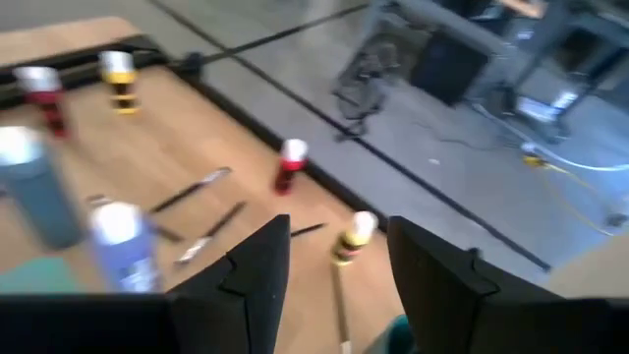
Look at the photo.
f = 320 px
The camera depth at the spot at (577,93) is 292 cm.
By my estimate, the spot at (260,76) is 221 cm from the camera.
In this image, the depth of the spot at (538,102) is roughly 292 cm.
